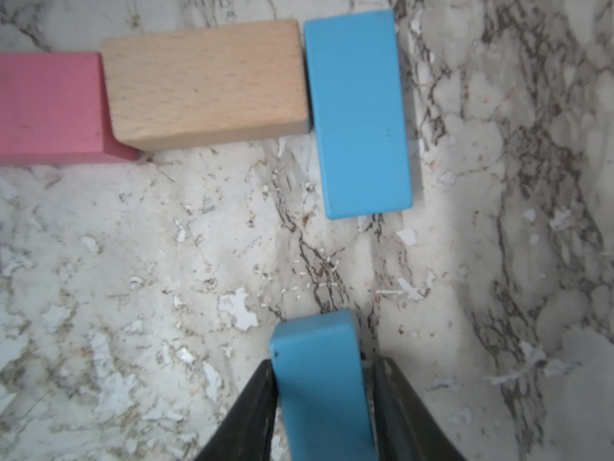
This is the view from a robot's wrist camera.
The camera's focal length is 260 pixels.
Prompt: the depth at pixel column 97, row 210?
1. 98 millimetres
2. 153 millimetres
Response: 1

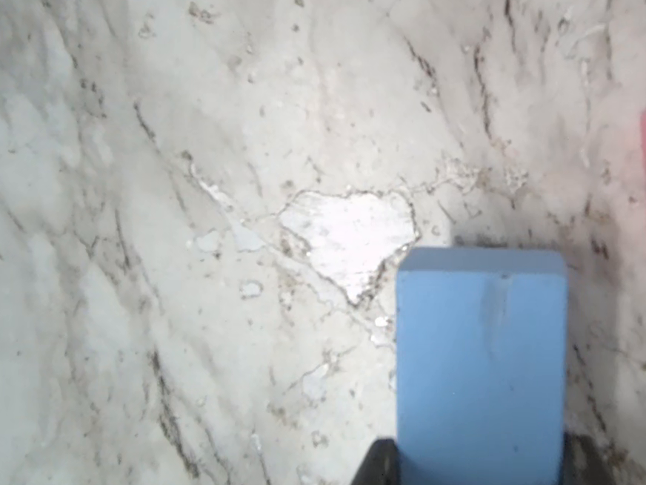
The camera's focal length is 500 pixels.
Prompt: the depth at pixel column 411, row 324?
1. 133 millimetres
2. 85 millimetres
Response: 2

